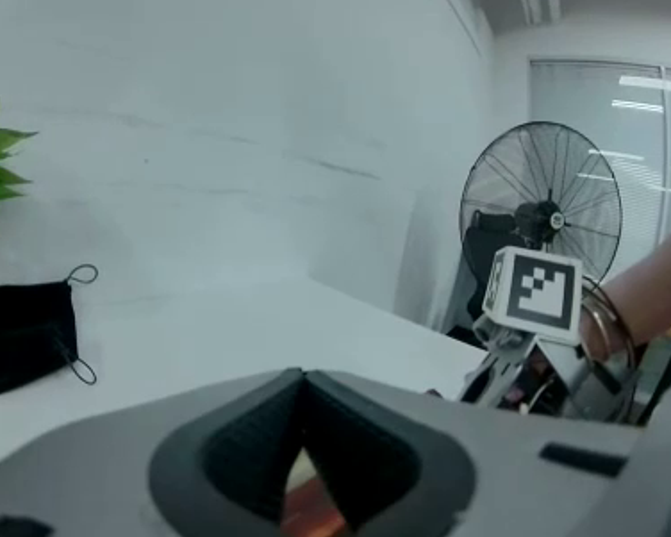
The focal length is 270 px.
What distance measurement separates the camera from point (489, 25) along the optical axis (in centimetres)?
160.4

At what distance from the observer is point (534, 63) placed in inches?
63.27

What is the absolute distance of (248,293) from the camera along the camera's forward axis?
0.55 metres

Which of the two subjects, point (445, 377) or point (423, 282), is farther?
point (423, 282)

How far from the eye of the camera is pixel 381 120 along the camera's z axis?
78.9cm

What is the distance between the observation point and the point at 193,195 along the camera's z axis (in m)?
0.44

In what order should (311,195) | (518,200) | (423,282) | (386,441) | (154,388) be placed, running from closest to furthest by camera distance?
(386,441) < (154,388) < (311,195) < (518,200) < (423,282)

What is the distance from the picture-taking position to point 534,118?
1720 millimetres

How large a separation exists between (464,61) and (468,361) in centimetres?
167.7

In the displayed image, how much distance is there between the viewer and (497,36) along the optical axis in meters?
1.69

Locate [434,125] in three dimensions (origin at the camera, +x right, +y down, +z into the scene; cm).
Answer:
(46.0, -63.3, 108.7)

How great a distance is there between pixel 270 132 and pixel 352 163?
291 mm

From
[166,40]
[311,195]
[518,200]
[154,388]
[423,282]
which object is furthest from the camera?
[423,282]

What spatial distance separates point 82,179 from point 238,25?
1.351ft

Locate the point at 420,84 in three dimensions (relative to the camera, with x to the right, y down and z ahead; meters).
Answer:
(0.358, -0.730, 0.923)

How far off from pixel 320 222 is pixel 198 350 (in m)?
0.47

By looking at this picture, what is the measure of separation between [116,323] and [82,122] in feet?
1.04

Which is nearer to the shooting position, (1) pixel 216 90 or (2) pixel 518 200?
(1) pixel 216 90

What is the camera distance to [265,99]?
48.4 centimetres

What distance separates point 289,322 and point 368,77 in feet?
2.39

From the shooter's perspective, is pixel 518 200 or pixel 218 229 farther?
pixel 518 200

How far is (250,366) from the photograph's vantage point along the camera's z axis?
327 mm

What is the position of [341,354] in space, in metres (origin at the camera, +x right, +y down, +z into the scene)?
(0.010, 0.127, 0.394)
